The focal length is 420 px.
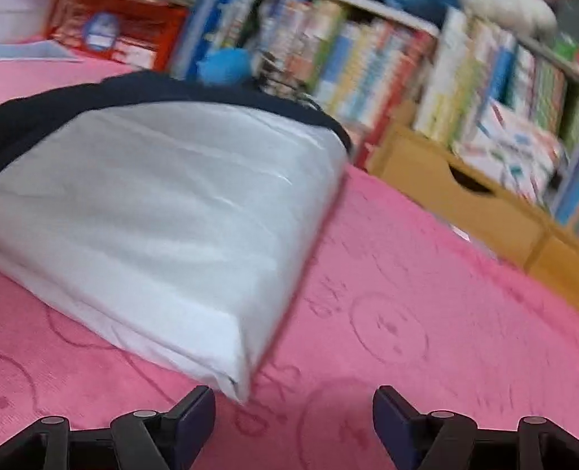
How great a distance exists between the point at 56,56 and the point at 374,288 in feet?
2.189

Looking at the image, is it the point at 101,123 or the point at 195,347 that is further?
the point at 101,123

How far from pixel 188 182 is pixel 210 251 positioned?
0.055 meters

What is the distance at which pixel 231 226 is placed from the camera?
209 mm

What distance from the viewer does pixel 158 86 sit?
31.8cm

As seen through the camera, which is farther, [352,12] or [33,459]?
[352,12]

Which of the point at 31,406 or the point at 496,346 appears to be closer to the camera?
the point at 31,406

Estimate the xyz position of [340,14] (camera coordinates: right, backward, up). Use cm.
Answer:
(7.2, -55.8, 32.8)

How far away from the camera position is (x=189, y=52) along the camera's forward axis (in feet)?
2.008

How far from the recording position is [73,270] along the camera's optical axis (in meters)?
0.163

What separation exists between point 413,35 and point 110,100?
1.394ft

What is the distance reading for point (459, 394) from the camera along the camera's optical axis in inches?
9.02

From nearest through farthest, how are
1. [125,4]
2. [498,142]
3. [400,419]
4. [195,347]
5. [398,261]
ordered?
[400,419] → [195,347] → [398,261] → [498,142] → [125,4]

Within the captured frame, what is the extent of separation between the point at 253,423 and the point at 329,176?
0.681 feet

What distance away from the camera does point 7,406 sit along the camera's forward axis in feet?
0.385

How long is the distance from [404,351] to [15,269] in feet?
0.731

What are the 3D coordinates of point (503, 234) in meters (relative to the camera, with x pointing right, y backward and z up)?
(0.278, -0.500, 0.008)

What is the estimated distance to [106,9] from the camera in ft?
2.087

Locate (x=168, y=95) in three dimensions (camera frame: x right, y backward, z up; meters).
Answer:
(-0.094, -0.309, 0.111)

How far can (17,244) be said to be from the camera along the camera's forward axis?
16.3 cm

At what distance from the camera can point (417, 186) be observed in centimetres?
53.5

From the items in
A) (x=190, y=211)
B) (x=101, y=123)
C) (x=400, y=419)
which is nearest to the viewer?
(x=400, y=419)
